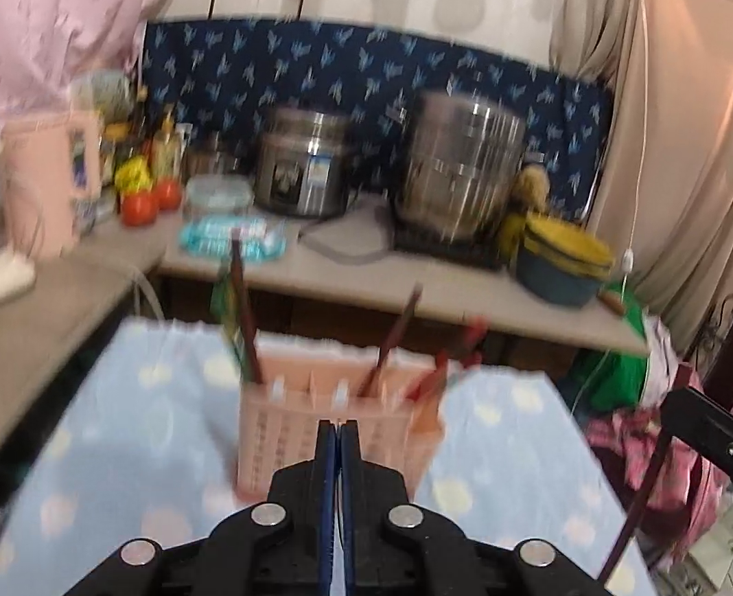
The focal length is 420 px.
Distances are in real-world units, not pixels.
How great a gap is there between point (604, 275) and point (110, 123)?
132.5 cm

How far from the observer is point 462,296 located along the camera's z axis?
82.1 centimetres

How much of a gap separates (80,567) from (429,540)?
357mm

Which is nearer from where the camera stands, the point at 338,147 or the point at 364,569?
the point at 364,569

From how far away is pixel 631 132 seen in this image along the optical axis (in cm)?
98.1

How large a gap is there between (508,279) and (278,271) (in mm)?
539

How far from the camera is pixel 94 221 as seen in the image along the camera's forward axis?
783mm

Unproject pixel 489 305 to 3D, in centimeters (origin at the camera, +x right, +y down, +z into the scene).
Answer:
(24.3, 1.4, 81.3)

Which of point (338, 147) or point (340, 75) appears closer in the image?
point (338, 147)

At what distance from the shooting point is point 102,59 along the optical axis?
875 millimetres

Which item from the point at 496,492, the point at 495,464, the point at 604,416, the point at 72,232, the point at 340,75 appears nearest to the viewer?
the point at 496,492

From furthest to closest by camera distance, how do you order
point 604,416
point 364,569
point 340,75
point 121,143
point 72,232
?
point 340,75, point 604,416, point 121,143, point 72,232, point 364,569

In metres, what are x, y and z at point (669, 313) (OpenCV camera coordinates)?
(1.081, 0.038, 1.219)

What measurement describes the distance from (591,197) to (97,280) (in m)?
1.269

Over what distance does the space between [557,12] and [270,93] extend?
0.979 m

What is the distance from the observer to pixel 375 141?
3.926 ft

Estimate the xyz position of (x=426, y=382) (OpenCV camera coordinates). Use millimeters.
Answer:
(47, 64, 320)

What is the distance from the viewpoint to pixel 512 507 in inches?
16.56

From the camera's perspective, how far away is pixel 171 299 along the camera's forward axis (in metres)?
0.857

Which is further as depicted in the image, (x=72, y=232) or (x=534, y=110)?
(x=534, y=110)

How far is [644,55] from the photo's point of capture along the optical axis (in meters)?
0.869

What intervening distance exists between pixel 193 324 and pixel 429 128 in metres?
0.677

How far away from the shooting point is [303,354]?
0.361 metres
